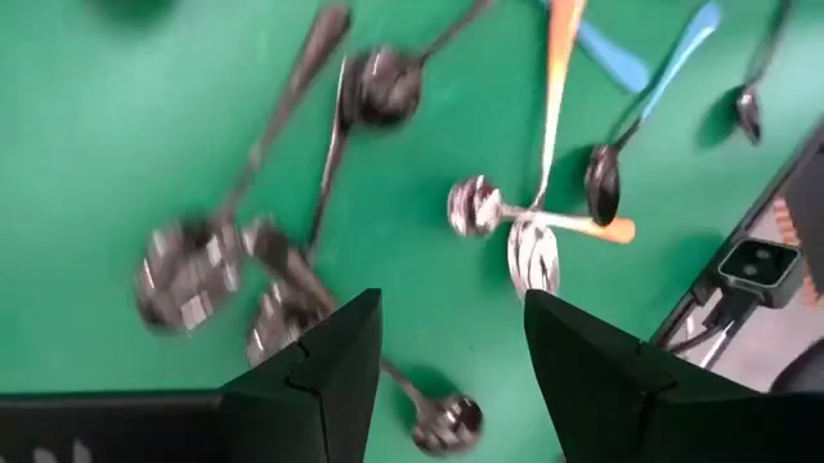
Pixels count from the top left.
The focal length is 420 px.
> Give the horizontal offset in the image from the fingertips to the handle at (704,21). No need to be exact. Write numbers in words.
twenty centimetres to the right
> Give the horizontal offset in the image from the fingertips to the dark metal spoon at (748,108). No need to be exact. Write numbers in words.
twenty-six centimetres to the right
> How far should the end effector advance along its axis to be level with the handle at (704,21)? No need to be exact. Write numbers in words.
twenty-five centimetres
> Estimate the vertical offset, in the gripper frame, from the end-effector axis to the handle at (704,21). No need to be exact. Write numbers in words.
ten centimetres up
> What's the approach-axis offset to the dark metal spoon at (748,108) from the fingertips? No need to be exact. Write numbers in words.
twenty-six centimetres
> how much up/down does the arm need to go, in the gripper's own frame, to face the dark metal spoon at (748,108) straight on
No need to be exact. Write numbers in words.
four centimetres up
